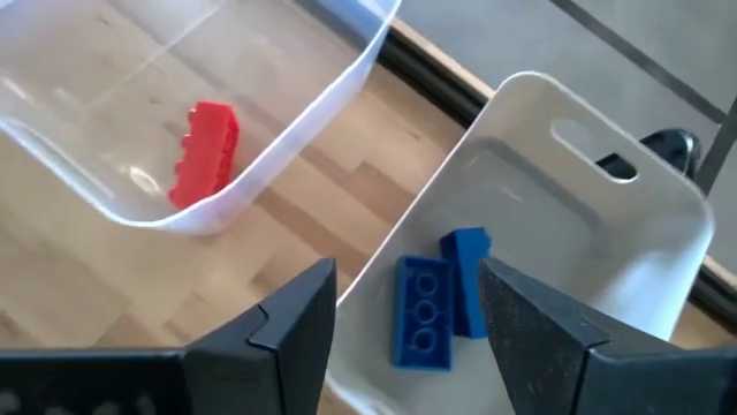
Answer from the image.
[request] What's the actual width across the blue block @ <423, 316>, in millimeters? Return JSON.
[reply] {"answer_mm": 34}
[request] Measure longest side of the blue block @ <423, 316>. In millimeters, please. Return JSON.
[reply] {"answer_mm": 64}
[request] I want to know how far the blue block @ <423, 316> is from the camera. In millimeters, please. Return JSON.
[reply] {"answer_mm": 224}
